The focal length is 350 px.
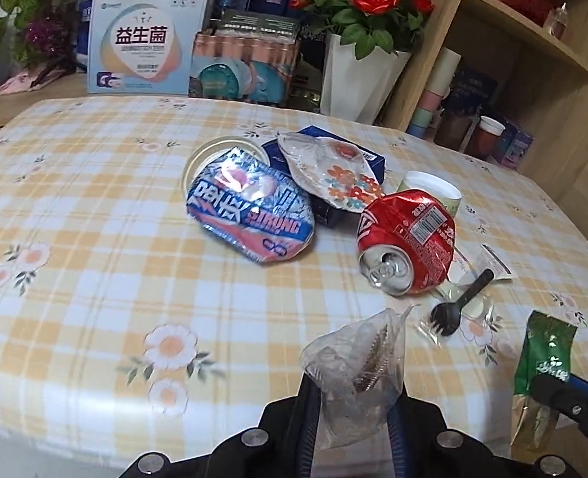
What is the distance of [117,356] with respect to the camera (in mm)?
208

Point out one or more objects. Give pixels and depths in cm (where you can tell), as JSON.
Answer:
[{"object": "round lid", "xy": [218, 152], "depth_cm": 33.9}, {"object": "table stand boxes", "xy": [145, 45], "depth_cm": 61.0}, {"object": "checked tablecloth", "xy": [72, 248], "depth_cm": 27.2}, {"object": "crumpled clear plastic bag", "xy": [358, 366]}, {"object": "floral foil wrapper", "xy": [336, 172], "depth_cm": 35.5}, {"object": "wooden shelf", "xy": [523, 35]}]

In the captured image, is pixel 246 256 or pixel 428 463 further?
pixel 246 256

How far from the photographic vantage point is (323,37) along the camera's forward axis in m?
0.771

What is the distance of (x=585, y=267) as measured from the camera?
44.8 centimetres

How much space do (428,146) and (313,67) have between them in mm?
386

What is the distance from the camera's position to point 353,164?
382 millimetres

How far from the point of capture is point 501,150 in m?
0.802

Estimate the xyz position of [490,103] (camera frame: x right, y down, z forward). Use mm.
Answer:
(600, -457, 918)

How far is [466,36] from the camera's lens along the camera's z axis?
0.796m

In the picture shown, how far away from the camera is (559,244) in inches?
19.07

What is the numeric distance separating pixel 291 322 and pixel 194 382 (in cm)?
8.8

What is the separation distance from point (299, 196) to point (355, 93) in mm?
427

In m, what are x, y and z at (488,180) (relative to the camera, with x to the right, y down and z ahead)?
(0.383, -0.129, 0.609)

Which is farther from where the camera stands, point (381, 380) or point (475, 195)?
point (475, 195)

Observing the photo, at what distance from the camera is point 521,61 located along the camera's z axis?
2.602ft

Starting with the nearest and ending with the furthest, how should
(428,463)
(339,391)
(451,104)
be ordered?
(428,463) → (339,391) → (451,104)

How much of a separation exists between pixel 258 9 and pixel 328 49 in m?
0.264
